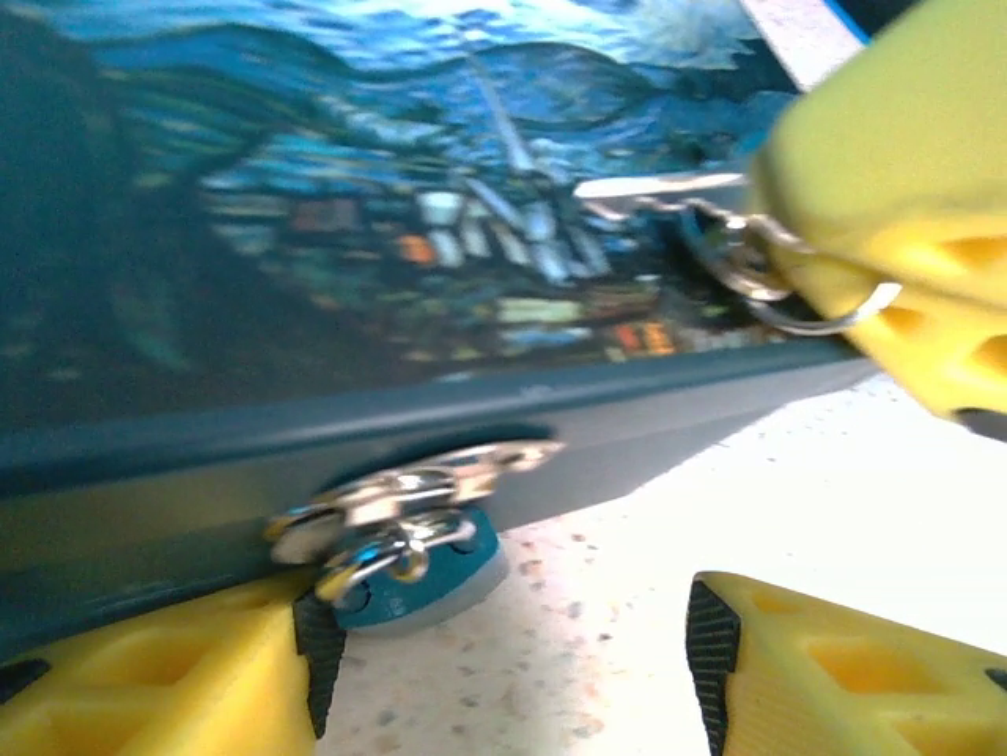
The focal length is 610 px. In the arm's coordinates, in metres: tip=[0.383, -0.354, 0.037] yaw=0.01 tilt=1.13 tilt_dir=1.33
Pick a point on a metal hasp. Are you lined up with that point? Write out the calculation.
Metal hasp: at (402, 496)
Spot straight below the gripper: (455, 630)
Gap right in the picture: about -0.027 m
Gap up in the picture: about 0.000 m
Picture right, in the arm's axes = (cos(yaw), sin(yaw)) = (cos(0.01), sin(0.01)) = (1.000, 0.010)
Picture up, in the arm's axes = (-sin(yaw), cos(yaw)) = (-0.010, 1.000)
Move = gap right * picture right + gap up * picture up = -0.027 * (1.000, 0.010) + 0.000 * (-0.010, 1.000) = (-0.027, 0.000) m
New position = tip + move = (0.383, -0.354) + (-0.027, 0.000) = (0.356, -0.354) m
Length of the move = sqrt((-0.027)^2 + 0.000^2) = 0.027 m
Lined up (within 0.02 m)? 0.027 >= 0.02, so no
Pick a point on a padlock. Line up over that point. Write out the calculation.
Padlock: at (413, 570)
Spot straight below the gripper: (455, 630)
Gap right in the picture: about -0.020 m
Gap up in the picture: about -0.002 m
Picture right, in the arm's axes = (cos(yaw), sin(yaw)) = (cos(0.01), sin(0.01)) = (1.000, 0.010)
Picture up, in the arm's axes = (-sin(yaw), cos(yaw)) = (-0.010, 1.000)
Move = gap right * picture right + gap up * picture up = -0.020 * (1.000, 0.010) + (-0.002) * (-0.010, 1.000) = (-0.020, -0.002) m
New position = tip + move = (0.383, -0.354) + (-0.020, -0.002) = (0.363, -0.356) m
Length of the move = sqrt((-0.020)^2 + (-0.002)^2) = 0.02010 m
Lined up to begin with (within 0.02 m)? 0.02010 >= 0.02, so no
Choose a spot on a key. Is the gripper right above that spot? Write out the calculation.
Key: at (645, 189)
Spot straight below the gripper: (455, 630)
Gap right in the picture: about -0.012 m (measured parallel to the ground, though from here the point appears right of the landing spot)
Gap up in the picture: about 0.028 m
Picture right, in the arm's axes = (cos(yaw), sin(yaw)) = (cos(0.01), sin(0.01)) = (1.000, 0.010)
Picture up, in the arm's axes = (-sin(yaw), cos(yaw)) = (-0.010, 1.000)
Move = gap right * picture right + gap up * picture up = -0.012 * (1.000, 0.010) + 0.028 * (-0.010, 1.000) = (-0.012, 0.028) m
New position = tip + move = (0.383, -0.354) + (-0.012, 0.028) = (0.371, -0.326) m
Length of the move = sqrt((-0.012)^2 + 0.028^2) = 0.030 m
Lined up (within 0.02 m)? 0.030 >= 0.02, so no
